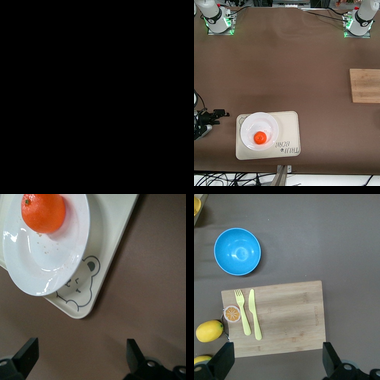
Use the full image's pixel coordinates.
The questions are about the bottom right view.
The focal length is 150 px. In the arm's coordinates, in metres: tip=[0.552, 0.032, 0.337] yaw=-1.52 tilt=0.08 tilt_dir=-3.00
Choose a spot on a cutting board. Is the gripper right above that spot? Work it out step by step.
Cutting board: at (287, 313)
Where the gripper would land: (284, 291)
Offset right in the image ≈ 0.008 m
Offset up in the image ≈ -0.076 m
Image right, in the arm's axes = (cos(yaw), sin(yaw)) = (cos(-1.52), sin(-1.52)) = (0.051, -0.999)
Image up, in the arm's axes = (-sin(yaw), cos(yaw)) = (0.999, 0.051)
Move = offset right · image right + offset up · image up = 0.008 · (0.051, -0.999) + (-0.076) · (0.999, 0.051) = (-0.076, -0.012) m
Goal = tip + move = (0.552, 0.032) + (-0.076, -0.012) = (0.476, 0.020) m
Length of the move = √((-0.076)² + (-0.012)²) = 0.077 m
Lined up (within 0.02 m)? 0.077 ≥ 0.02, so no
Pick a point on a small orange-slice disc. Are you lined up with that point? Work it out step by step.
Small orange-slice disc: at (232, 313)
Where the gripper would land: (284, 291)
Offset right in the image ≈ -0.170 m
Offset up in the image ≈ -0.067 m
Image right, in the arm's axes = (cos(yaw), sin(yaw)) = (cos(-1.52), sin(-1.52)) = (0.051, -0.999)
Image up, in the arm's axes = (-sin(yaw), cos(yaw)) = (0.999, 0.051)
Move = offset right · image right + offset up · image up = -0.170 · (0.051, -0.999) + (-0.067) · (0.999, 0.051) = (-0.076, 0.166) m
Goal = tip + move = (0.552, 0.032) + (-0.076, 0.166) = (0.476, 0.198) m
Length of the move = √((-0.076)² + 0.166²) = 0.183 m
Lined up (within 0.02 m)? 0.183 ≥ 0.02, so no
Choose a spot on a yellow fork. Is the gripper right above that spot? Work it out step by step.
Yellow fork: at (241, 312)
Where the gripper would land: (284, 291)
Offset right in the image ≈ -0.140 m
Offset up in the image ≈ -0.065 m
Image right, in the arm's axes = (cos(yaw), sin(yaw)) = (cos(-1.52), sin(-1.52)) = (0.051, -0.999)
Image up, in the arm's axes = (-sin(yaw), cos(yaw)) = (0.999, 0.051)
Move = offset right · image right + offset up · image up = -0.140 · (0.051, -0.999) + (-0.065) · (0.999, 0.051) = (-0.072, 0.137) m
Goal = tip + move = (0.552, 0.032) + (-0.072, 0.137) = (0.480, 0.169) m
Length of the move = √((-0.072)² + 0.137²) = 0.155 m
Lined up (within 0.02 m)? 0.155 ≥ 0.02, so no
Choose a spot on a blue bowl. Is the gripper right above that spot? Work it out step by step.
Blue bowl: at (238, 251)
Where the gripper would land: (284, 291)
Offset right in the image ≈ -0.143 m
Offset up in the image ≈ 0.128 m
Image right, in the arm's axes = (cos(yaw), sin(yaw)) = (cos(-1.52), sin(-1.52)) = (0.051, -0.999)
Image up, in the arm's axes = (-sin(yaw), cos(yaw)) = (0.999, 0.051)
Move = offset right · image right + offset up · image up = -0.143 · (0.051, -0.999) + 0.128 · (0.999, 0.051) = (0.121, 0.149) m
Goal = tip + move = (0.552, 0.032) + (0.121, 0.149) = (0.673, 0.181) m
Length of the move = √(0.121² + 0.149²) = 0.192 m
Lined up (within 0.02 m)? 0.192 ≥ 0.02, so no
